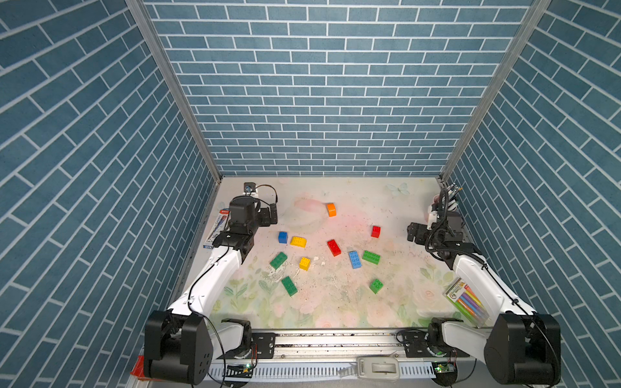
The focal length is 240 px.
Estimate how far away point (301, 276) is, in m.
0.901
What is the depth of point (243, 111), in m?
0.990
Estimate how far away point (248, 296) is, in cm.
85.7
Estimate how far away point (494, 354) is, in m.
0.437
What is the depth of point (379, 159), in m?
1.190
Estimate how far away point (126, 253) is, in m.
0.685
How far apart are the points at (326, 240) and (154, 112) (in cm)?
77.2
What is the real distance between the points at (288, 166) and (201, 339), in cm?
91.7
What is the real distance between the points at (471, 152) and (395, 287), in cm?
68.9
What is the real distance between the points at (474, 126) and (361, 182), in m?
0.550
